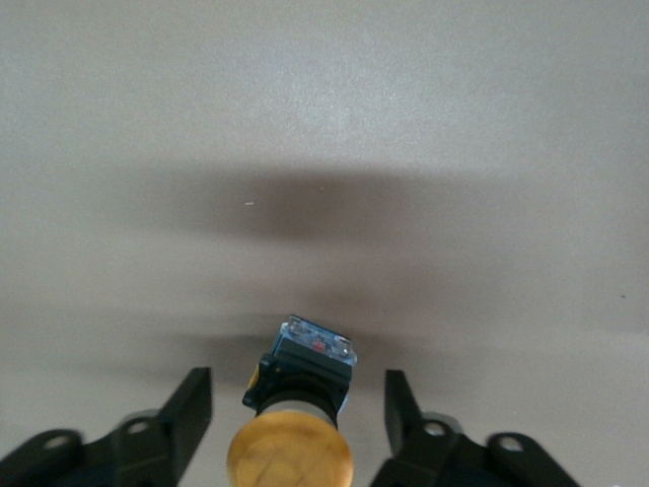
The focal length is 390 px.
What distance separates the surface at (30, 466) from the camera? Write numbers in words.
nine centimetres

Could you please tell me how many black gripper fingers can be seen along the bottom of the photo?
Two

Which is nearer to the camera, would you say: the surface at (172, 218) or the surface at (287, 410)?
the surface at (287, 410)

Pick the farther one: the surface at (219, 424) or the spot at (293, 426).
the surface at (219, 424)

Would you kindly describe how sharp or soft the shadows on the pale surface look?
Soft and blurry

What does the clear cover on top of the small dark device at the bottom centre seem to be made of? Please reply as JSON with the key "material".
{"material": "plastic"}

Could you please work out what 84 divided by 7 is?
12

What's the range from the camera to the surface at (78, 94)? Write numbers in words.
seventeen centimetres

